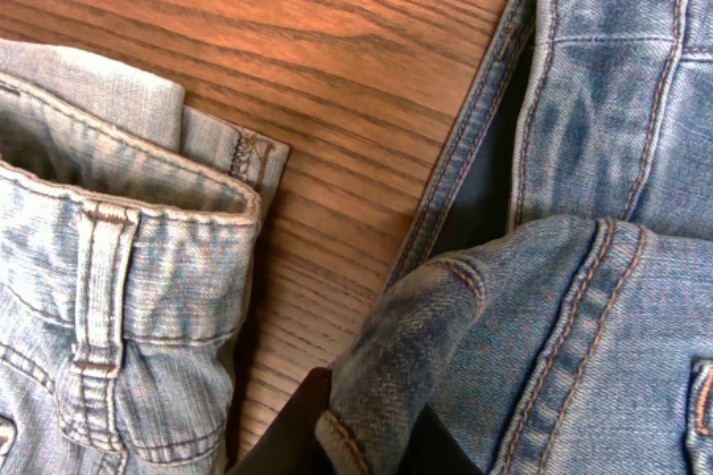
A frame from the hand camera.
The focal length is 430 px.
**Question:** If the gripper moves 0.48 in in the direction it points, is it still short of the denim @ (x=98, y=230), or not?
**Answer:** Yes

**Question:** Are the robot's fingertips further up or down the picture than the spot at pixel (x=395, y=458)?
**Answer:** Up

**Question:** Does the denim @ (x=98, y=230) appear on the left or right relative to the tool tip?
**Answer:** Left

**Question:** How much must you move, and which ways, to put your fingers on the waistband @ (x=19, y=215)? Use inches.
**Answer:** Left by 3.3 in, then up by 1.2 in, then forward by 1.0 in

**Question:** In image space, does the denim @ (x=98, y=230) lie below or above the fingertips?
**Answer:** Above

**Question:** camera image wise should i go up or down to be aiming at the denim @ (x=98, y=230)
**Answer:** Up

